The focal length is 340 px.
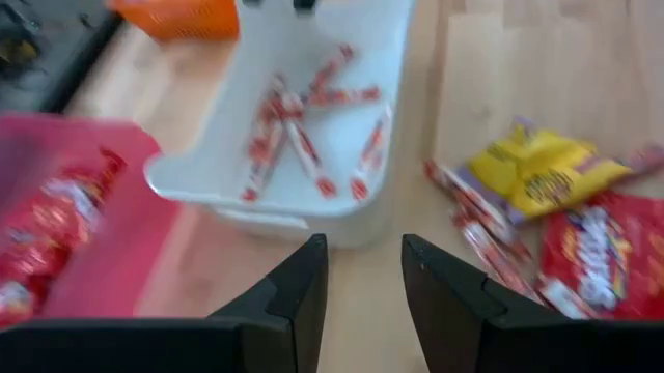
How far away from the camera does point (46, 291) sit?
0.264 meters

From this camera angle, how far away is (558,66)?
25.0cm

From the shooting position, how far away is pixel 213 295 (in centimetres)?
23.6

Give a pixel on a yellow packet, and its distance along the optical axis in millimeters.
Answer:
[541,177], 194 millimeters

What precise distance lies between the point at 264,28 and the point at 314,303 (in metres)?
0.263

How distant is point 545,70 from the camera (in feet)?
0.826

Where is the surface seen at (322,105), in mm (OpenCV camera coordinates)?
(-10, -69, 273)

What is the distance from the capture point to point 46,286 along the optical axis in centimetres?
26.5

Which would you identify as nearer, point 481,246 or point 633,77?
point 481,246

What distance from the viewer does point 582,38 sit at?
256mm

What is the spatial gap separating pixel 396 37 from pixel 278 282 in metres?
0.258

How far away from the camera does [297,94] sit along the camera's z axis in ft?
0.949

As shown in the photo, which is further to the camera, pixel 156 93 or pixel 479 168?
pixel 156 93

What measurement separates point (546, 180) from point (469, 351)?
16.5 centimetres

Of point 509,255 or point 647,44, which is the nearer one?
point 509,255

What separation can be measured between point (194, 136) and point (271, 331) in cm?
29.8

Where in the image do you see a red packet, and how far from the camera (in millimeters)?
(596,257), 182 millimeters

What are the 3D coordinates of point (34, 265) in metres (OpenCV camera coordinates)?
(-0.237, 0.060, 0.262)

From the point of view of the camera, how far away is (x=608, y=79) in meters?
0.236
